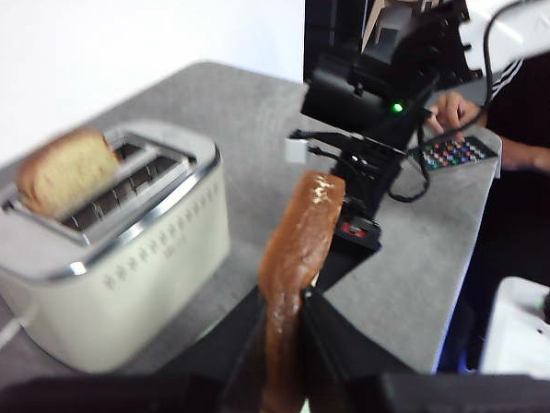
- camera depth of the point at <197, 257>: 499 millimeters
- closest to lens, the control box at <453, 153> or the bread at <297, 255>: The bread
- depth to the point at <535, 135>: 872 millimeters
